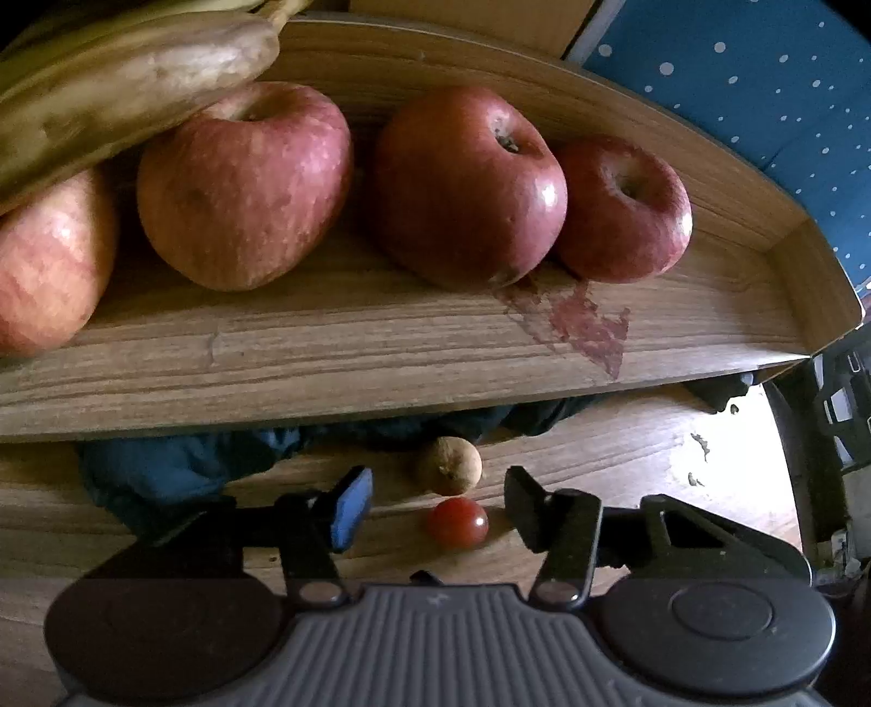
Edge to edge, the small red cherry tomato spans 0.026 m.
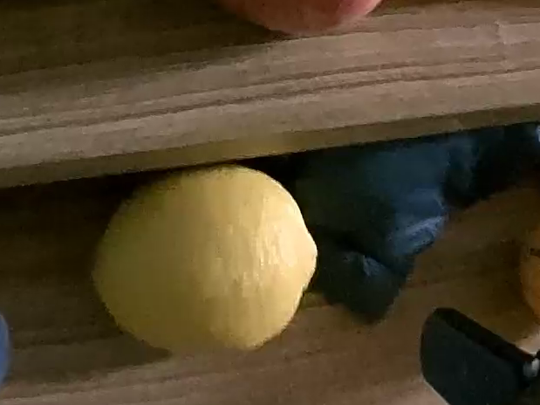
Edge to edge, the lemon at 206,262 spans 0.063 m.
